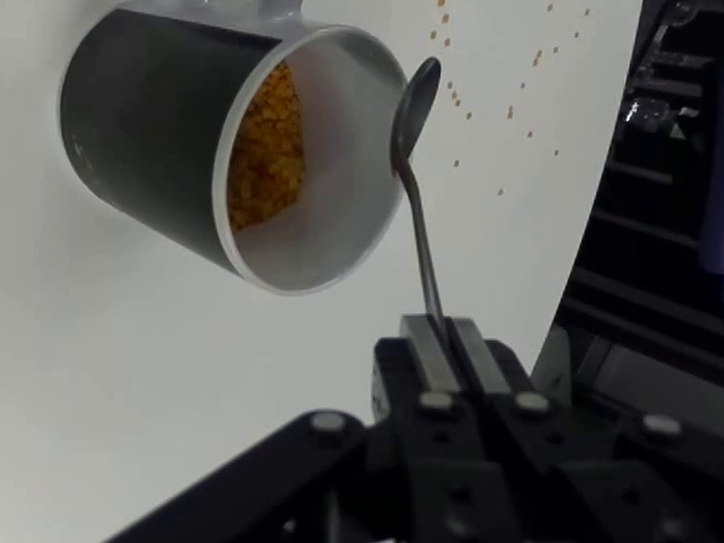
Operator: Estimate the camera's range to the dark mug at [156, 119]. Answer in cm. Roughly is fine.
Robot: 23 centimeters.
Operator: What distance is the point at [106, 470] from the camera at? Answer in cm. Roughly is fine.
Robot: 35 centimeters.
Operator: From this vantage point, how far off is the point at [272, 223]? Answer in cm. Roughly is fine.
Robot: 29 centimeters.
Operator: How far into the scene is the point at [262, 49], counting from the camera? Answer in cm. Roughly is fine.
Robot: 22 centimeters.
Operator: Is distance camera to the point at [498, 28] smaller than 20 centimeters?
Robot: Nope.
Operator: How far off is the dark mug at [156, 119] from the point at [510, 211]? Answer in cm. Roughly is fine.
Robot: 36 centimeters.
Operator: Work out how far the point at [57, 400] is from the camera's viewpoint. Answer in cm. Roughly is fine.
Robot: 31 centimeters.
